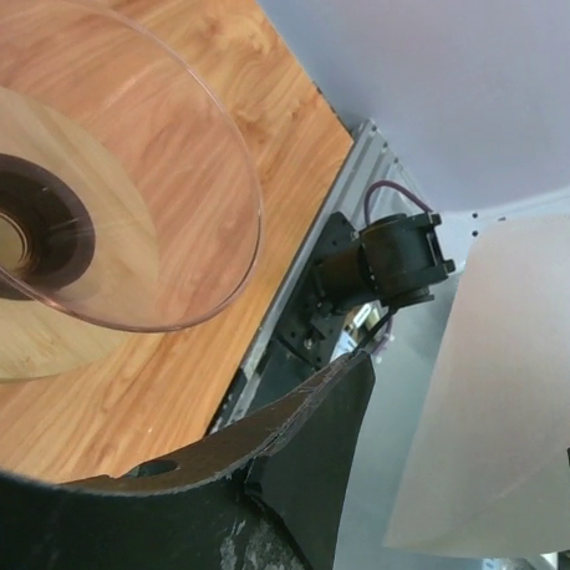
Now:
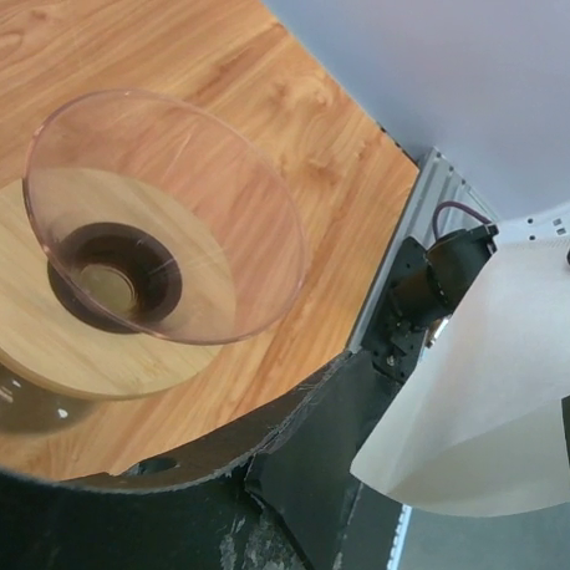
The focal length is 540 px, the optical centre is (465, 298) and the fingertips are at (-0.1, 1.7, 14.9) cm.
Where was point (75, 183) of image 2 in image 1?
out of view
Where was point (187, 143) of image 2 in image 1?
[97, 66]
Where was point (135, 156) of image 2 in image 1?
[26, 69]
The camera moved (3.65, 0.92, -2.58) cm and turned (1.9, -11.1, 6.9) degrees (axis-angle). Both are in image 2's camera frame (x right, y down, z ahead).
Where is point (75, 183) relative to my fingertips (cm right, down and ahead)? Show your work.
In image 1: out of view, so can't triangulate
Depth by eye: about 26.0 cm
Right of the camera: about -19.1 cm
Down from the camera: about -5.6 cm
Offset = (right, down, depth) - fingertips = (-19.1, -5.6, 26.0) - (-0.1, 1.7, 14.9) = (-19.0, -7.3, 11.1) cm
Between the fingers? no
